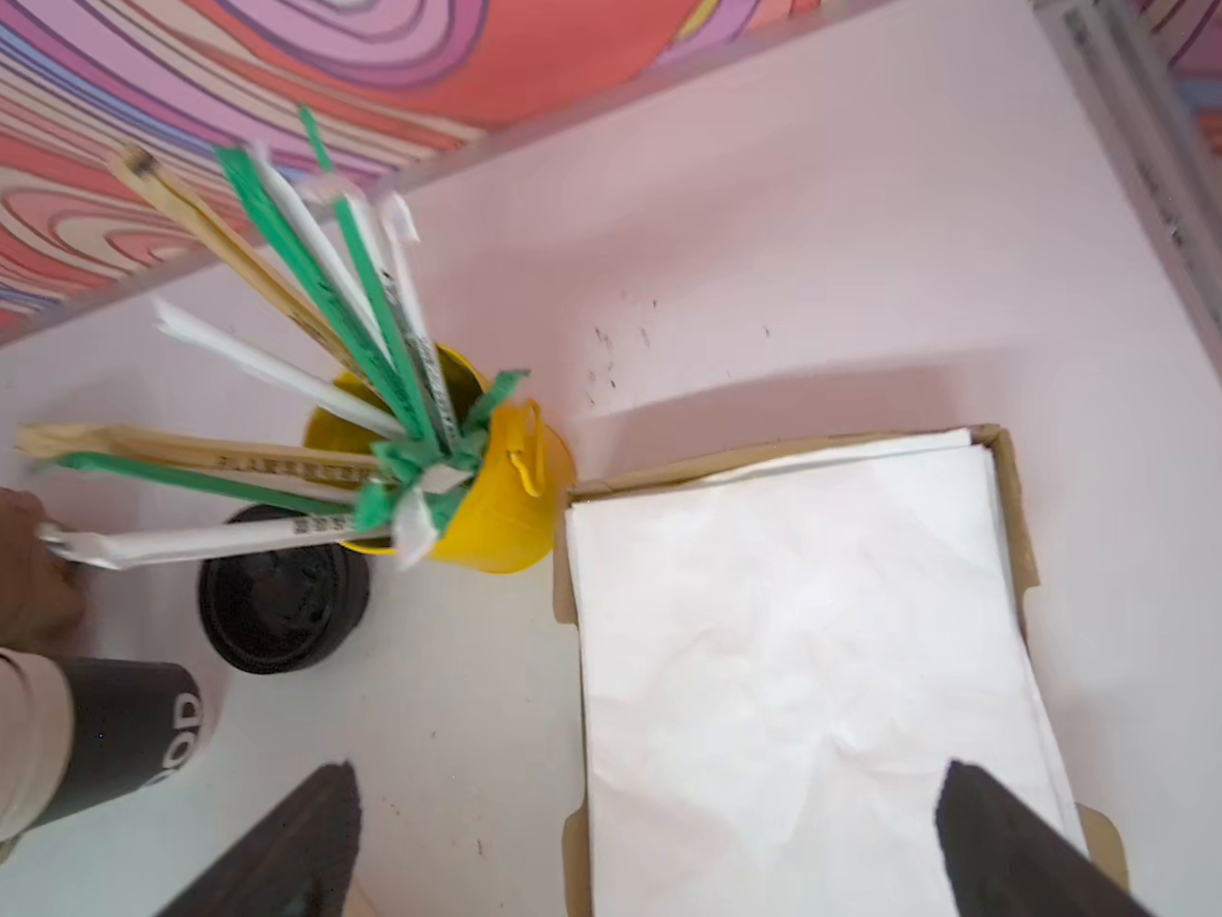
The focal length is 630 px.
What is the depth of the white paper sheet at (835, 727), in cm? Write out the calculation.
Physical span ≈ 20.8 cm
Edges: (587, 744), (1042, 713)
Span in pixels = √((1042 - 587)² + (744 - 713)²) = 456 px
Depth = focal length × physical span / span in pixels = 630 × 20.8 / 456 = 28.7 cm
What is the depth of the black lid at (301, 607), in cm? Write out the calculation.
Physical span ≈ 9.8 cm
Edges: (201, 621), (368, 598)
Span in pixels = √((368 - 201)² + (621 - 598)²) = 169 px
Depth = focal length × physical span / span in pixels = 630 × 9.8 / 169 = 36.5 cm
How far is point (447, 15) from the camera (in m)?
0.408
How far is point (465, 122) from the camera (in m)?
0.478
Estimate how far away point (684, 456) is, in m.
0.370
